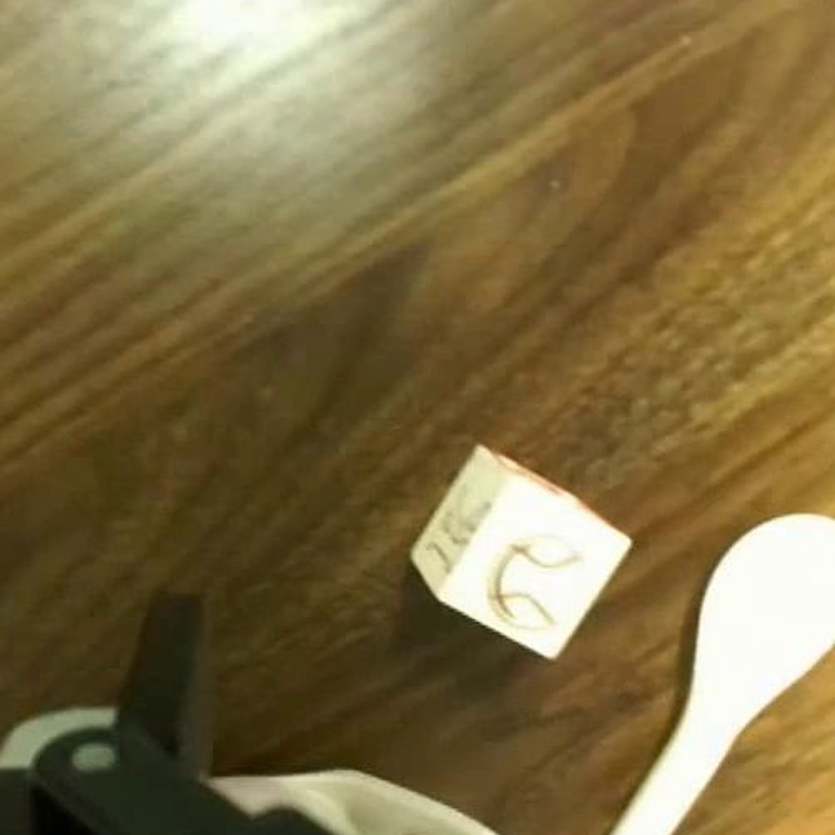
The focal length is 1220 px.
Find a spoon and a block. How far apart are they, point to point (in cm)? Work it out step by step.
Spoon: pixel (736, 677), depth ~ 29.6 cm
Block: pixel (518, 554), depth ~ 25.3 cm
Offset across the image ~ 6.8 cm
Depth offset = 29.6 - 25.3 = 4.3 cm
Distance = sqrt(offset across the image**2 + depth offset**2) = sqrt(6.8**2 + 4.3**2) = 8.0 cm
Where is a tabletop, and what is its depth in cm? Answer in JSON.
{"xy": [39, 288], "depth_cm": 25.2}
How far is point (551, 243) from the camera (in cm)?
26.4
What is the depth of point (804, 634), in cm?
29.4
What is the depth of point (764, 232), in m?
0.269
